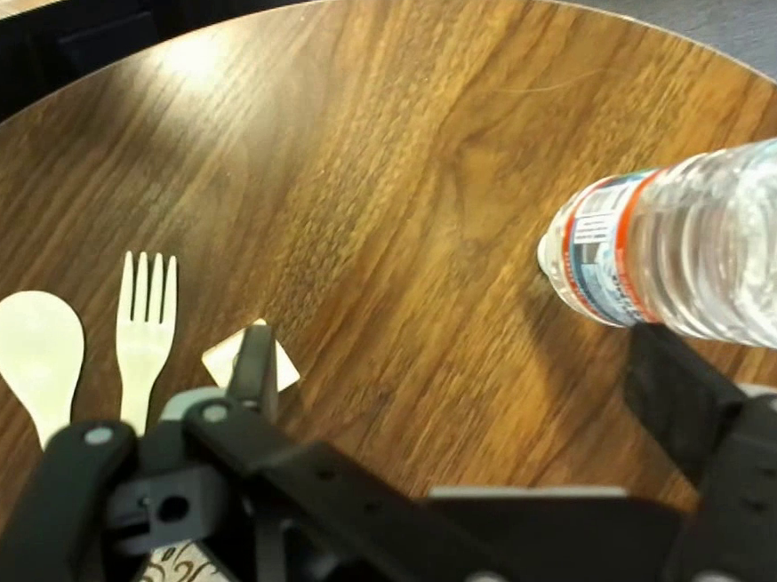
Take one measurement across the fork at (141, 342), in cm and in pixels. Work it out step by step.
True span ≈ 2.4 cm
Edges: (115, 340), (171, 346)
Apparent span = √((171 - 115)² + (346 - 340)²) = 56 px
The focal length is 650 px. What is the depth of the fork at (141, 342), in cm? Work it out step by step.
Distance = focal length × true span / apparent span = 650 × 2.4 / 56 = 27.9 cm
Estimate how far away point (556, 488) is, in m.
0.324
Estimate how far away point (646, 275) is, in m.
0.227
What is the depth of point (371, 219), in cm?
30.6
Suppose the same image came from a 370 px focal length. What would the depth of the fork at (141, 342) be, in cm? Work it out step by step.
Distance = focal length × true span / apparent span = 370 × 2.4 / 56 = 15.9 cm
